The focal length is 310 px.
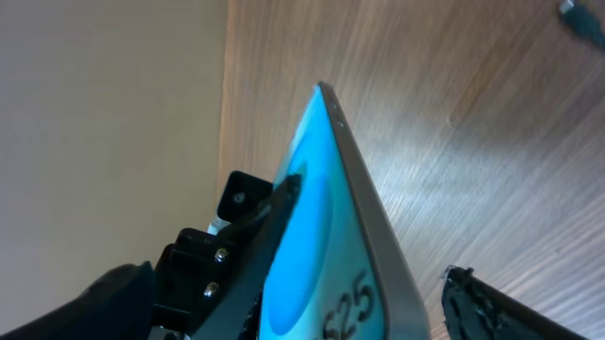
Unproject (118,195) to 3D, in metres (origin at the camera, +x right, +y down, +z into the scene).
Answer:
(-0.321, 0.046, 0.542)

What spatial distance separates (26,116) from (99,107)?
8.1cm

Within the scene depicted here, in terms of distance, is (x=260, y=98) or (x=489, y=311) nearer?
(x=489, y=311)

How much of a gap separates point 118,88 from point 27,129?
0.119m

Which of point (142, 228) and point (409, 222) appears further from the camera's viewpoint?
point (142, 228)

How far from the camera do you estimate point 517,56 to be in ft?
0.852

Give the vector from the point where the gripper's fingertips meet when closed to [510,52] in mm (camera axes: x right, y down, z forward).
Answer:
(183, -136, 167)

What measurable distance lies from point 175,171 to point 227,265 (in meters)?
0.507

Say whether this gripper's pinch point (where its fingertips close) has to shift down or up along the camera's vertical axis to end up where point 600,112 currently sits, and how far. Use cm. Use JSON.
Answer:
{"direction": "up", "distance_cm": 7.9}

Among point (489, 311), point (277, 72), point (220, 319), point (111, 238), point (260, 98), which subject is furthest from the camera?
point (111, 238)

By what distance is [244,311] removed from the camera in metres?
0.132

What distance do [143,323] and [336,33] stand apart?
0.364 meters

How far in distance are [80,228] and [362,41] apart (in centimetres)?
54.0

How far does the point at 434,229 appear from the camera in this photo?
37.4 centimetres

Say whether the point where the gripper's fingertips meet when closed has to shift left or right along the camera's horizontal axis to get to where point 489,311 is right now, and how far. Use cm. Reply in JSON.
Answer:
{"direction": "right", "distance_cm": 4.5}

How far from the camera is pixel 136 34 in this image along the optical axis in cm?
41.3

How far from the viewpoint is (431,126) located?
0.332 metres

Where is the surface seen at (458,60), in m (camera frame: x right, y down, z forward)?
(0.153, -0.104, 0.292)

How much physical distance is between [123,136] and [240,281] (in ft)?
1.469

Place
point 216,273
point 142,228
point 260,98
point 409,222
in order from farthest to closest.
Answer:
1. point 142,228
2. point 260,98
3. point 409,222
4. point 216,273

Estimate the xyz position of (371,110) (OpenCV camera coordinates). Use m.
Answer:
(0.088, -0.073, 0.377)

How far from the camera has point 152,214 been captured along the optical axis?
63.2 centimetres

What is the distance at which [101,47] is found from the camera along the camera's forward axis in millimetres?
391

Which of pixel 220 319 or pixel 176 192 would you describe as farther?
pixel 176 192

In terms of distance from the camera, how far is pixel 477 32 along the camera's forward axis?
273 mm

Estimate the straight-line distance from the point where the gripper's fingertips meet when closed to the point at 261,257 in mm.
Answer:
37

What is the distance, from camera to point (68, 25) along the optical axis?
35.3 cm
